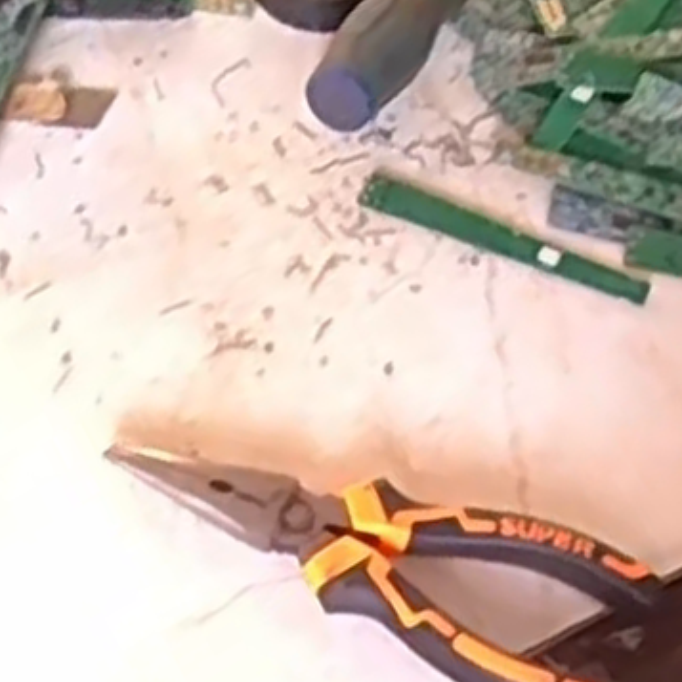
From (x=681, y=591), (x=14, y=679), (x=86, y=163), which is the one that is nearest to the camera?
(x=14, y=679)

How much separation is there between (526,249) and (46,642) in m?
0.199

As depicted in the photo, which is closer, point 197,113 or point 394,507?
point 394,507

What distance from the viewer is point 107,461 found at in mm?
396

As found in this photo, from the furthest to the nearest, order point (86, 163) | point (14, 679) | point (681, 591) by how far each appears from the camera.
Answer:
point (86, 163), point (681, 591), point (14, 679)

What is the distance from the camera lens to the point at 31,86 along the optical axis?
0.478 m

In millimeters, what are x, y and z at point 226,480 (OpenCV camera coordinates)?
(-32, 39, 389)

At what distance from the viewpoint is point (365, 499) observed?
38.6 cm

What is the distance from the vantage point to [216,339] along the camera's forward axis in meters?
0.429

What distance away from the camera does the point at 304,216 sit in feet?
1.509

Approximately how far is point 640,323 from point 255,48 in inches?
6.69

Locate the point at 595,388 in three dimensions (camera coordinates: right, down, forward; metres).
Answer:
(0.079, 0.015, 0.432)

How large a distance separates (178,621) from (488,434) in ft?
0.359

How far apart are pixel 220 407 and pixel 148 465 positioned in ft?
0.109

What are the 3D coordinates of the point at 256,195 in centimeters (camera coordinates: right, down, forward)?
(-2.8, -4.8, 46.3)

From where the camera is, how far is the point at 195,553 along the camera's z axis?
0.389 meters

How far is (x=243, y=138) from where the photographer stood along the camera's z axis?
18.79 inches

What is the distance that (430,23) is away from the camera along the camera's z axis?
0.490 meters

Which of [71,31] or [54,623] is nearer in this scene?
[54,623]

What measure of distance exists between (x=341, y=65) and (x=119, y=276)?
0.101m

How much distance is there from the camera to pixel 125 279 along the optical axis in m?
0.438

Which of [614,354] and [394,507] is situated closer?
[394,507]
